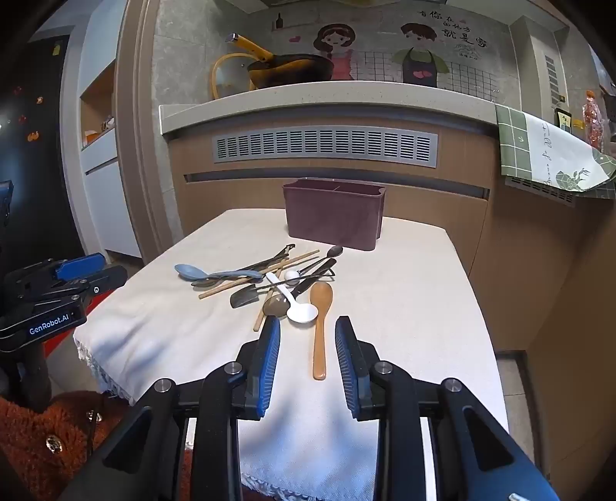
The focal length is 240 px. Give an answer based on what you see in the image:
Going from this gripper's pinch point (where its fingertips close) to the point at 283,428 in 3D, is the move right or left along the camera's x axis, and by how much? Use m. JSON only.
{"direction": "left", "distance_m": 0.020}

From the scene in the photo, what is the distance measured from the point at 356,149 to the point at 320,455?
549mm

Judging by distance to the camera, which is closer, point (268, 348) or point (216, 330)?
point (268, 348)

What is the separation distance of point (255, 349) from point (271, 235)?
1.350 ft

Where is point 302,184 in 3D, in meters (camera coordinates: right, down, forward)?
(-0.008, -0.161, 0.481)

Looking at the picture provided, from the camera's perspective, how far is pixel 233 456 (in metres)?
0.044

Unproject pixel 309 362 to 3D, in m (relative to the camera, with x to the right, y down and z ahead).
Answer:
(0.003, 0.102, 0.225)

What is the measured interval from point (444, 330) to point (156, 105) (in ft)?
3.000

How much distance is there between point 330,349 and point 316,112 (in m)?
0.501

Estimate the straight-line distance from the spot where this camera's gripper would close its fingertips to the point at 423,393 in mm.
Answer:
75

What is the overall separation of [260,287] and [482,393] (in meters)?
0.304

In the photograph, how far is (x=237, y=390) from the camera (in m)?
0.071

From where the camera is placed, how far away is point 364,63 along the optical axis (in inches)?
30.13

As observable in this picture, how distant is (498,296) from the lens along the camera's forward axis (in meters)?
0.528

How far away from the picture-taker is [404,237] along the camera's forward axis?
45.8cm

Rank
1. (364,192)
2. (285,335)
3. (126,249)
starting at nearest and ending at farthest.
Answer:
(285,335) < (364,192) < (126,249)

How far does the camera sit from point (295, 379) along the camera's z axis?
0.207 meters

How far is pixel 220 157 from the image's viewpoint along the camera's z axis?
0.602 meters

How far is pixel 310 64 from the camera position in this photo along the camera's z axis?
1.833 ft

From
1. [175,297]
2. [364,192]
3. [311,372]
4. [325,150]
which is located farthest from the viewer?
[325,150]

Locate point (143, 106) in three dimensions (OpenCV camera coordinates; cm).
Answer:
(-49.0, -46.3, 46.8)

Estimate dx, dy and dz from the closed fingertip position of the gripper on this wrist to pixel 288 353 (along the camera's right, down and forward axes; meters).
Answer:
(-0.019, 0.059, 0.105)

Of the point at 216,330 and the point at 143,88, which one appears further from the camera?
the point at 143,88

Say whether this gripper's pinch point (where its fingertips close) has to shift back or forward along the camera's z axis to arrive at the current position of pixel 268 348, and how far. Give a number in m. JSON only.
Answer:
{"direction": "back", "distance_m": 0.038}

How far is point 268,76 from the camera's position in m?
0.596

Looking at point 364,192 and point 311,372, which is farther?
point 364,192

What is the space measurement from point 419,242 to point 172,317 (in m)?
0.455
